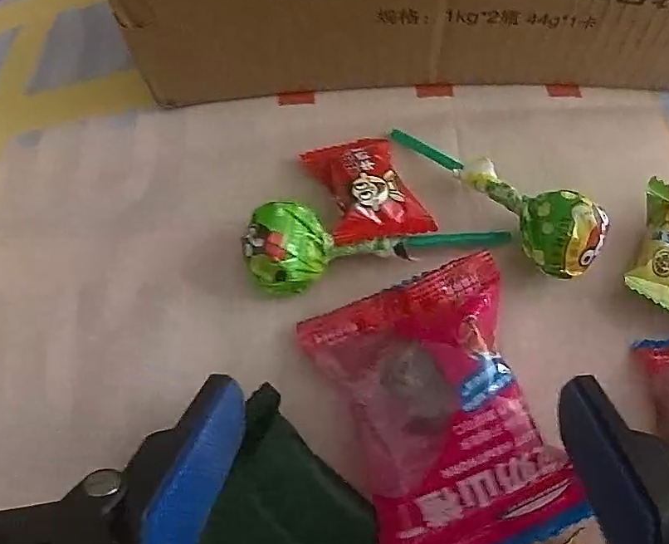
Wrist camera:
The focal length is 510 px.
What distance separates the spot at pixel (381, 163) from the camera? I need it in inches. 5.9 in
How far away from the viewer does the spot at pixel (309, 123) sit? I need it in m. 0.173 m
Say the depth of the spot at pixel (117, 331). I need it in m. 0.150 m
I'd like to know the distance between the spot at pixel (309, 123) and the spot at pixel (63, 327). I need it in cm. 10.9 cm
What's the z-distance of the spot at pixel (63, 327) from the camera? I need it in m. 0.152 m
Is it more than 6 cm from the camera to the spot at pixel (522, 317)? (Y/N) Y
